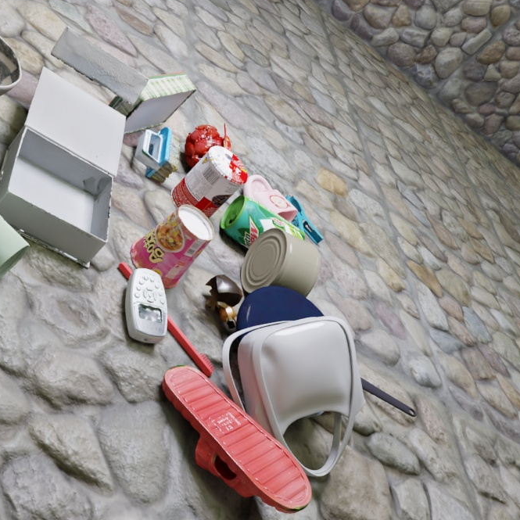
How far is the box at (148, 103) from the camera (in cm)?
134.3
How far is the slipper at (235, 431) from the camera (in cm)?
94.2
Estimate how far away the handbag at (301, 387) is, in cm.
103.2
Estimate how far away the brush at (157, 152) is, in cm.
132.3
